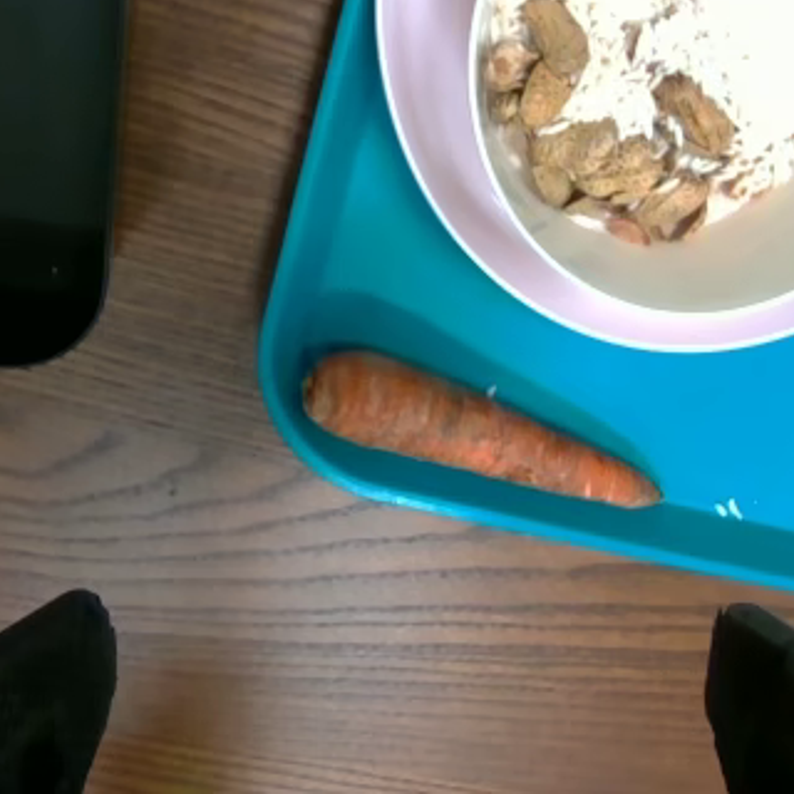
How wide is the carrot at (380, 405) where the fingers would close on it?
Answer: 22 millimetres
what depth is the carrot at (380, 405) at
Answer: 229 millimetres
